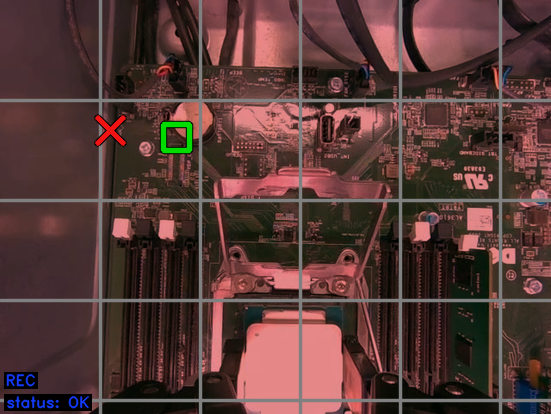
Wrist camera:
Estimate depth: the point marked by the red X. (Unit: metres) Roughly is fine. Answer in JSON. {"result_m": 0.17}
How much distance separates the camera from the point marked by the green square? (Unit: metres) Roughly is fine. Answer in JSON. {"result_m": 0.17}
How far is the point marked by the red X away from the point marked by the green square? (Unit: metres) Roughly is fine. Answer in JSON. {"result_m": 0.03}
